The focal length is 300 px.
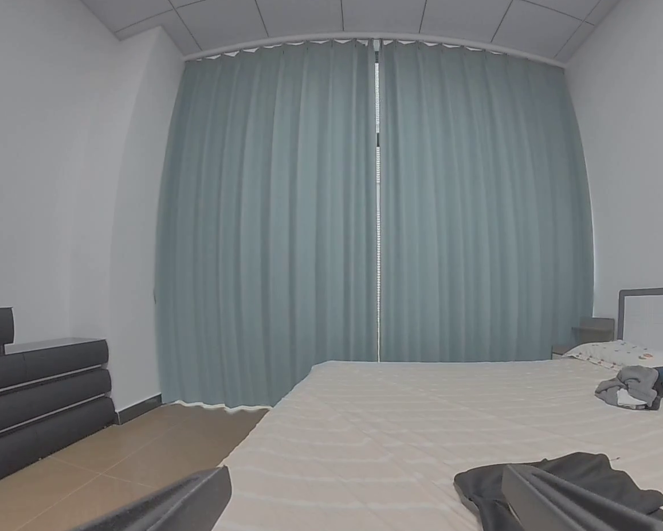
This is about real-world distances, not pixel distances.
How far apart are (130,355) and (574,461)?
2.329m

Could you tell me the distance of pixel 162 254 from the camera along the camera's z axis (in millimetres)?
2151

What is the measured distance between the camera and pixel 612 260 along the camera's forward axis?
5.238 ft

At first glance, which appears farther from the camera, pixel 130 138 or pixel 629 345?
pixel 130 138

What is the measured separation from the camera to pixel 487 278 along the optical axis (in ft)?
6.119

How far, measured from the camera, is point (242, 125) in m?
2.228

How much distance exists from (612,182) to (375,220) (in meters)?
1.778

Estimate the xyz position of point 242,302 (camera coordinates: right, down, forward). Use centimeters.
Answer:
(-61.5, 24.2, 201.9)

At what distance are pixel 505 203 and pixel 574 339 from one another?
3.814 feet

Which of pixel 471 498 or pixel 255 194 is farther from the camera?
pixel 255 194

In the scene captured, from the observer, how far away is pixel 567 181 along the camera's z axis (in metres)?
1.904

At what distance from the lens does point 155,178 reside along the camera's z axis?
7.014 ft

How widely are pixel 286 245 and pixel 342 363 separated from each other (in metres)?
0.894

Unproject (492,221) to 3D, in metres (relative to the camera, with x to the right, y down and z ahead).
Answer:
(1.110, -0.346, 1.924)

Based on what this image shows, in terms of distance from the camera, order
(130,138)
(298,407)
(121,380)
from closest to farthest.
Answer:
(298,407) → (121,380) → (130,138)

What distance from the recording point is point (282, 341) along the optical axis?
1.961 meters

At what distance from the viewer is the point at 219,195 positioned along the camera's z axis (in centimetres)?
216.6

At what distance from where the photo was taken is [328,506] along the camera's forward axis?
357 mm

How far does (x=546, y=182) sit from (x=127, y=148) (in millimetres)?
2992

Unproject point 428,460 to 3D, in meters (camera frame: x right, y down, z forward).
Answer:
(0.190, 0.380, 0.484)

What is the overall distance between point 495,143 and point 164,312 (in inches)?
108.88

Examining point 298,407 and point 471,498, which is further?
point 298,407

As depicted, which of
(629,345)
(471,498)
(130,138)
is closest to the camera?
(471,498)
